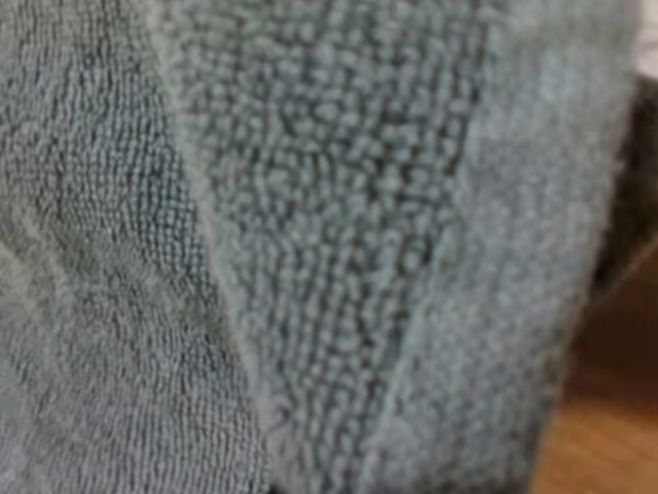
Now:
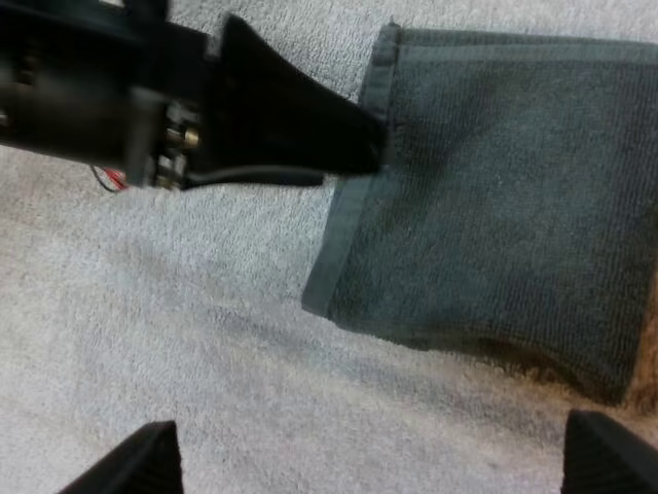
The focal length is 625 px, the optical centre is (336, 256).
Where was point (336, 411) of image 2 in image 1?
out of view
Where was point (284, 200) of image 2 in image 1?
out of view
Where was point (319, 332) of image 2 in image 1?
out of view
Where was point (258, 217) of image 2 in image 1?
out of view
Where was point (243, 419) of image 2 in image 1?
out of view
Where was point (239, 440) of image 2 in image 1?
out of view
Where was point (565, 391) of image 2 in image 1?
out of view
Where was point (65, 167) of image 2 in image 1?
out of view
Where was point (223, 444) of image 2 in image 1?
out of view
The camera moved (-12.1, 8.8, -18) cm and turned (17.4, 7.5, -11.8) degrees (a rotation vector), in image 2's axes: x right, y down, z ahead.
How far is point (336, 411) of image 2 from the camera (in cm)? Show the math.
In image 1: out of view, so can't triangulate
Depth by eye ≈ 33.3 cm
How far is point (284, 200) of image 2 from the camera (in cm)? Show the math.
In image 1: out of view, so can't triangulate
Depth by eye ≈ 35.0 cm
